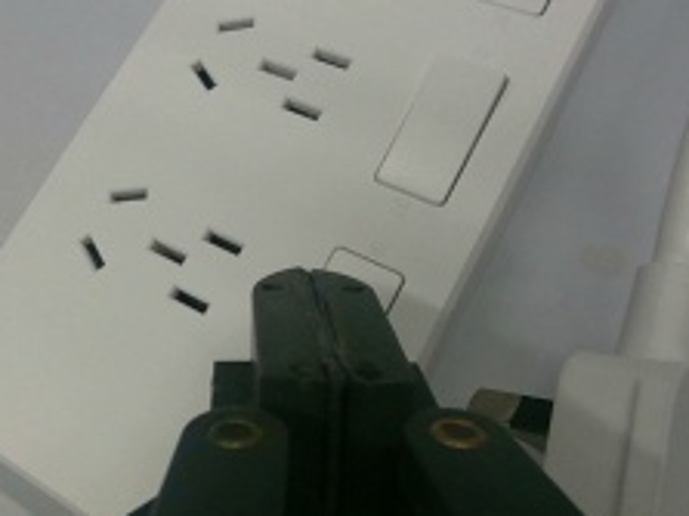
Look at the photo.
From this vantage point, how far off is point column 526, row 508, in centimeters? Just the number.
6.2
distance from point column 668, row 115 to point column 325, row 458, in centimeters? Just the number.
12.0
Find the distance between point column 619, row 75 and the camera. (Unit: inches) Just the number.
6.3
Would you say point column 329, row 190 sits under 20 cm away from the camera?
Yep.
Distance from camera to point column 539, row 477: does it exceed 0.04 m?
Yep.
